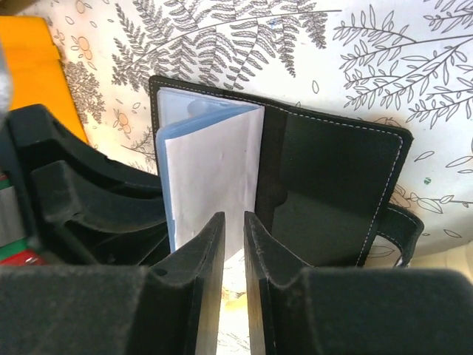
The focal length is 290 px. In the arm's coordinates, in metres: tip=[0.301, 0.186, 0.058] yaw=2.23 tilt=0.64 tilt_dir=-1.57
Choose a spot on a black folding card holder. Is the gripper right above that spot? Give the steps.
Black folding card holder: at (329, 171)
Spot straight below the gripper: (267, 186)
Error right in the picture ≈ 0.035 m
Error up in the picture ≈ 0.018 m
Picture right, in the arm's axes = (cos(yaw), sin(yaw)) = (cos(2.23), sin(2.23)) = (-0.612, 0.790)
Picture up, in the arm's axes = (-sin(yaw), cos(yaw)) = (-0.790, -0.612)
Move = error right × picture right + error up × picture up = 0.035 × (-0.612, 0.790) + 0.018 × (-0.790, -0.612) = (-0.036, 0.017) m
Target = tip + move = (0.301, 0.186) + (-0.036, 0.017) = (0.265, 0.203) m
Distance to move = √((-0.036)² + 0.017²) = 0.040 m
Lined up (within 0.02 m)? 0.040 ≥ 0.02, so no
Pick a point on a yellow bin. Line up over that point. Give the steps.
Yellow bin: at (32, 55)
Spot straight below the gripper: (267, 186)
Error right in the picture ≈ -0.185 m
Error up in the picture ≈ 0.069 m
Picture right, in the arm's axes = (cos(yaw), sin(yaw)) = (cos(2.23), sin(2.23)) = (-0.612, 0.790)
Picture up, in the arm's axes = (-sin(yaw), cos(yaw)) = (-0.790, -0.612)
Move = error right × picture right + error up × picture up = -0.185 × (-0.612, 0.790) + 0.069 × (-0.790, -0.612) = (0.059, -0.188) m
Target = tip + move = (0.301, 0.186) + (0.059, -0.188) = (0.360, -0.002) m
Distance to move = √(0.059² + (-0.188)²) = 0.197 m
Already lined up (within 0.02 m)? 0.197 ≥ 0.02, so no
